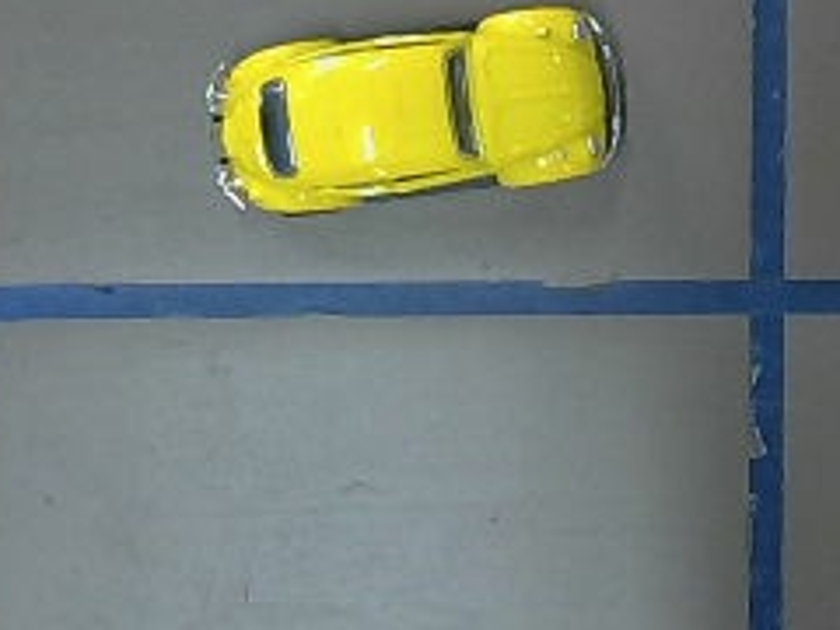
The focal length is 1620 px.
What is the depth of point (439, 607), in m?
0.475
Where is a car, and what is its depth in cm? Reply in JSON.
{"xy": [512, 99], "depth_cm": 43.2}
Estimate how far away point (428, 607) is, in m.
0.475
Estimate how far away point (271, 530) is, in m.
0.474
